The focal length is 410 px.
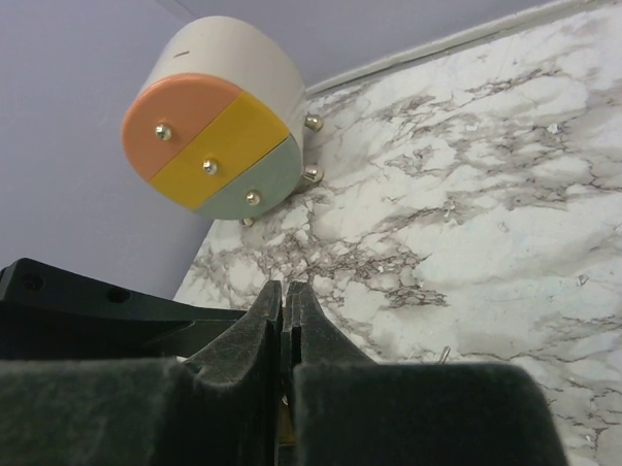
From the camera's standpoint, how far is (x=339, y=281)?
0.465m

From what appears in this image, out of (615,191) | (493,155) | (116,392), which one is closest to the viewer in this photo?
(116,392)

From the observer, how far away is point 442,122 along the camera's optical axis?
18.72 inches

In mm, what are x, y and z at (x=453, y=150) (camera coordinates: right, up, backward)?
(154, 89, -440)

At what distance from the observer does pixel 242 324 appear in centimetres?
10.1

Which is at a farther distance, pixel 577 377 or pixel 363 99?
pixel 363 99

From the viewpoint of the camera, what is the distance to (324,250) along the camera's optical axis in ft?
1.677

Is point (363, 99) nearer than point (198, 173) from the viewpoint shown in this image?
No

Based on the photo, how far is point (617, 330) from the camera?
25.9 centimetres

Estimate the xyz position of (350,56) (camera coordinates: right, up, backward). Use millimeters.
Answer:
(66, 296, -683)

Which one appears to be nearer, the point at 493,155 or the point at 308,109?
the point at 493,155

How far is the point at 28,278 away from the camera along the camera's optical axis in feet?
0.533

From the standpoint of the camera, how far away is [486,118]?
0.429m

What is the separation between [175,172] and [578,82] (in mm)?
477

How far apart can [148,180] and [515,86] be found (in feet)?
1.578

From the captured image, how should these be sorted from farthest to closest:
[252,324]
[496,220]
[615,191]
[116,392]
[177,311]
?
1. [496,220]
2. [615,191]
3. [177,311]
4. [252,324]
5. [116,392]

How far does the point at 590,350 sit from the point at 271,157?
405 mm

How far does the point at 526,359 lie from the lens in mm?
288

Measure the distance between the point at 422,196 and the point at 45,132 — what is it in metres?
0.604

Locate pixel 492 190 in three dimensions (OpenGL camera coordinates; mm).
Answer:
(169, 40, -379)

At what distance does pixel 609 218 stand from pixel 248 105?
0.377 m

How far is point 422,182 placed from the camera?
0.449 meters

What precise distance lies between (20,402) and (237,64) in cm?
52.4
